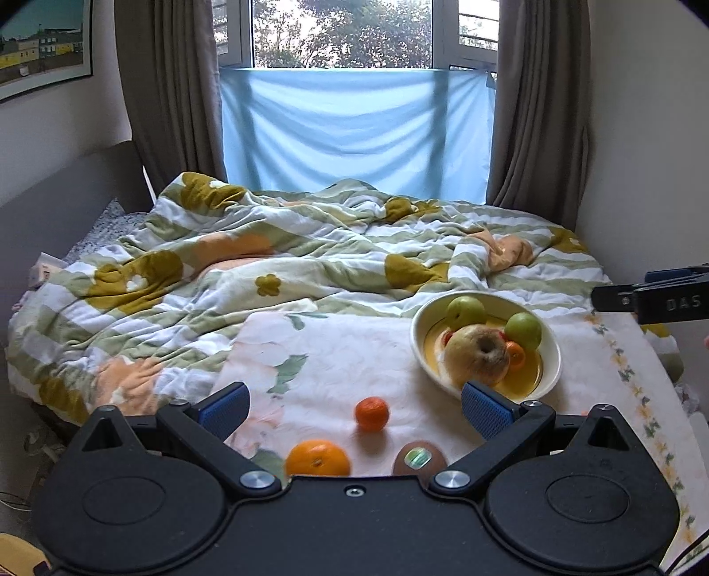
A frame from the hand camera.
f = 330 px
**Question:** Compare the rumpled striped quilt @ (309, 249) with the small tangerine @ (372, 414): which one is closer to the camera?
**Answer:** The small tangerine

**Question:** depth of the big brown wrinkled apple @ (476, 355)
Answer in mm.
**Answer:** 312 mm

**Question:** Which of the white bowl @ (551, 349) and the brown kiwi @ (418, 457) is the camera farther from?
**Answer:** The white bowl

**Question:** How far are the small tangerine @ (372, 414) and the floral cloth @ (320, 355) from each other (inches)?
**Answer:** 4.8 in

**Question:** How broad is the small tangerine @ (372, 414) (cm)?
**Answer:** 3.6 cm

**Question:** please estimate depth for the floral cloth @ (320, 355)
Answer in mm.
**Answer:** 406 mm

